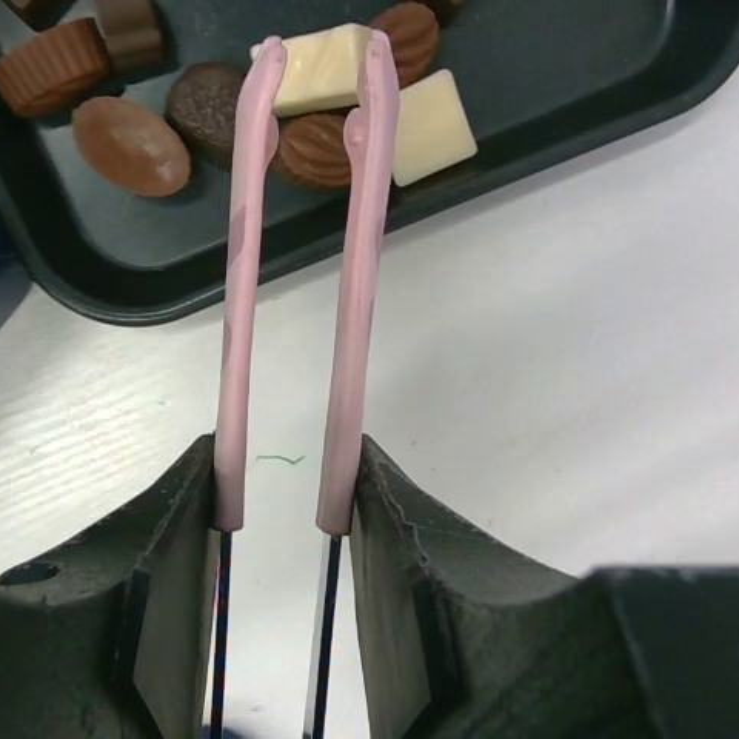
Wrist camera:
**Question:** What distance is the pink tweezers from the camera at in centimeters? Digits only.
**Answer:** 12.5

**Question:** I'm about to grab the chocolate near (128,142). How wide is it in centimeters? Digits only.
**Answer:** 2.4

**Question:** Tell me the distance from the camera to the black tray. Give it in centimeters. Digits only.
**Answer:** 22.0

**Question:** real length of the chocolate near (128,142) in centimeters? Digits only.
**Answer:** 3.8

